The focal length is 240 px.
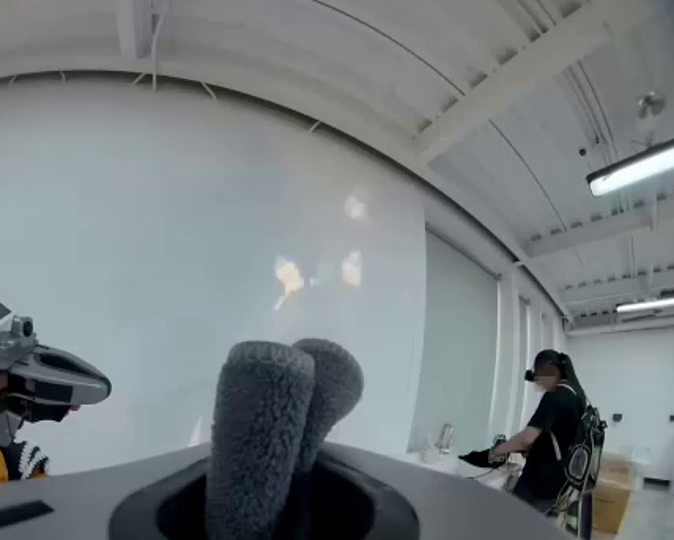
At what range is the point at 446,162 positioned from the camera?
1819mm

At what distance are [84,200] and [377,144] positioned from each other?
1.69 metres

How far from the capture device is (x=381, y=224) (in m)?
1.57

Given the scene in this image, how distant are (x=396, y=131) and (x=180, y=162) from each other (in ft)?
4.62

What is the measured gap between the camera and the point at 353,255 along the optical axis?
1369 mm

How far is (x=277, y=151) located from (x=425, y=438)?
2136mm

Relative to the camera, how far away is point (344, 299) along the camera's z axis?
4.108ft

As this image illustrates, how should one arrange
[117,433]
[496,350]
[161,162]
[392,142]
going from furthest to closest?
1. [496,350]
2. [392,142]
3. [161,162]
4. [117,433]

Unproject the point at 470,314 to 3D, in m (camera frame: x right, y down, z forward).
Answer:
(1.232, 0.362, 2.124)

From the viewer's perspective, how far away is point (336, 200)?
1.43m

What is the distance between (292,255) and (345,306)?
0.38 meters

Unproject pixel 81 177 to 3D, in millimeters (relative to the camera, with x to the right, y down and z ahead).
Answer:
(-1163, -528, 722)

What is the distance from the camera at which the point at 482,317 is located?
88.50 inches

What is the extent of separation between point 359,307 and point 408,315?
1.232 feet

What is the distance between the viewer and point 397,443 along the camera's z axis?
1.19 metres

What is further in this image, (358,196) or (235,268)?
(358,196)

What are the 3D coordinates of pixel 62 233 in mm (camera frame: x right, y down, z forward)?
(-1156, -232, 621)

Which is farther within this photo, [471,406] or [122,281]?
[471,406]

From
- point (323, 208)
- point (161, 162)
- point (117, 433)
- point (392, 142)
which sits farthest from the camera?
point (392, 142)

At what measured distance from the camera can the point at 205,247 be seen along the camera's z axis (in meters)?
0.96

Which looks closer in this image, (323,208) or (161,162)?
(161,162)

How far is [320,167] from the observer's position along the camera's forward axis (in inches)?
57.08

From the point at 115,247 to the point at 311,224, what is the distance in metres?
0.96
